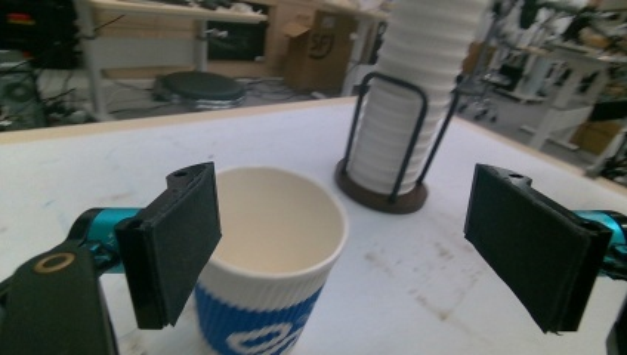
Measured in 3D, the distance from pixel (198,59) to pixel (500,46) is 3.68 m.
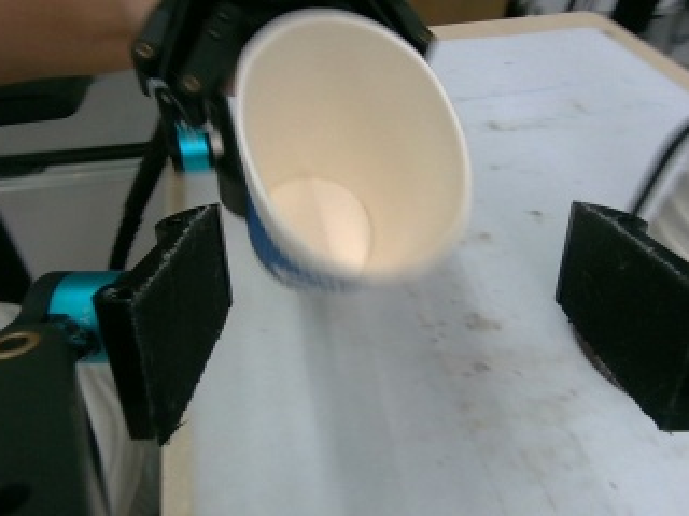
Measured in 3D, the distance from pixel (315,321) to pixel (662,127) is 0.38 m.
